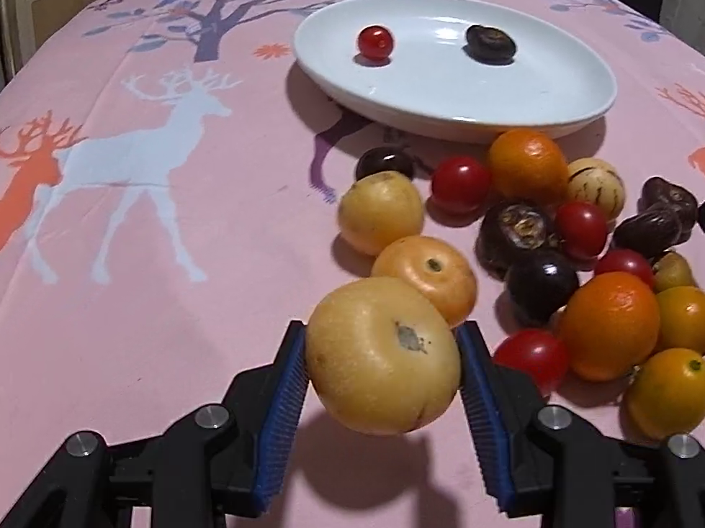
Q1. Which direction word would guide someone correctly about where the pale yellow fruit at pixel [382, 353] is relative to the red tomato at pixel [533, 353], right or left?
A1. left

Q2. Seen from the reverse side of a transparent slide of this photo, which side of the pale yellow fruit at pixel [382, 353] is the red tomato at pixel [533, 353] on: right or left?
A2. left

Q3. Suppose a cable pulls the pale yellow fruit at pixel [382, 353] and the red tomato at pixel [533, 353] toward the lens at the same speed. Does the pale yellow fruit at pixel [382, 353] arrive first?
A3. yes

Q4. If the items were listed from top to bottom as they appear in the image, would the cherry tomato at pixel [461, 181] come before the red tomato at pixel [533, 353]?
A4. yes

